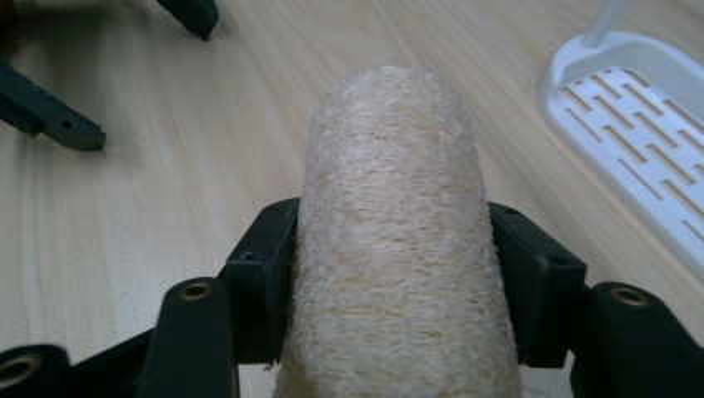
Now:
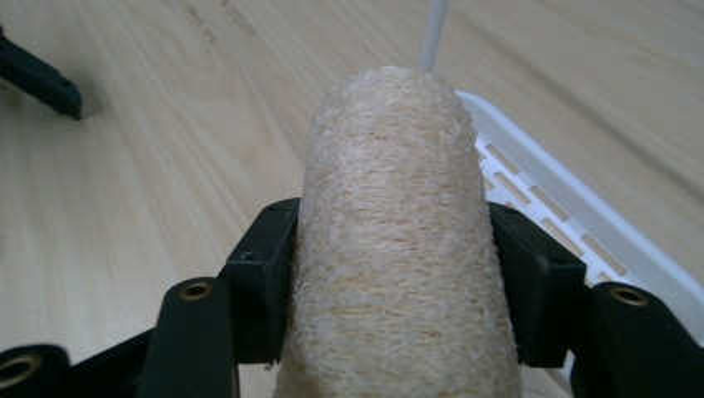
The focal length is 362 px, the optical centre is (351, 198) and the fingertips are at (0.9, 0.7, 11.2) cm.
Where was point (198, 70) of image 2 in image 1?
[327, 1]
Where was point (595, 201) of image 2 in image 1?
out of view
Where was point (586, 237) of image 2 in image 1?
out of view
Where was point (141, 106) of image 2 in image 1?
[269, 32]
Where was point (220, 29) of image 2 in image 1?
out of view
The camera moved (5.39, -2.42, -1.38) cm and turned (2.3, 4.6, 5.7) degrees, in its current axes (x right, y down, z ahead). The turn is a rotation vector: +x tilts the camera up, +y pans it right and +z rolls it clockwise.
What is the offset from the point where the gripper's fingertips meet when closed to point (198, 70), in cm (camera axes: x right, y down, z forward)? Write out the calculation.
Match in image 1: (327, 1)
Lens distortion: small
Corrected for the turn = (327, 1) rotated by (-2.3, -4.6, -5.7) degrees = (280, 22)
Parallax in x = 280 - 198 = 82 px
Pixels from centre = 280 - 351 = -71 px
Depth = (focal length · move right - pixels from centre · move ahead) / parallax = (362 · 5.39 - (-71) · (-1.38)) / 82 = (1951.18 - 97.98) / 82 = 1853.2 / 82 = 22.6 cm
Right of the camera = (x - centre x) · depth / focal length = (198 - 351) · 22.6 / 362 = -9.6 cm
Down from the camera = (y - centre y) · depth / focal length = (70 - 198) · 22.6 / 362 = -8.0 cm
From the fingertips = (right, down, depth) - fingertips = (-9.6, -8.0, 22.6) - (0.9, 0.7, 11.2) = (-10.5, -8.7, 11.4) cm
Would closing now pinch that exact spot? no
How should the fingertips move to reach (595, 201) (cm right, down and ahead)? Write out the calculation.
Match in image 1: out of view, so can't triangulate
Depth by eye ≈ 16.2 cm
Right of the camera = (x - centre x) · depth / focal length = (595 - 351) · 16.2 / 362 = 10.9 cm
Down from the camera = (y - centre y) · depth / focal length = (201 - 198) · 16.2 / 362 = 0.1 cm
From the fingertips = (right, down, depth) - fingertips = (10.9, 0.1, 16.2) - (0.9, 0.7, 11.2) = (10.0, -0.6, 5.0) cm
Would closing now pinch that exact spot? no
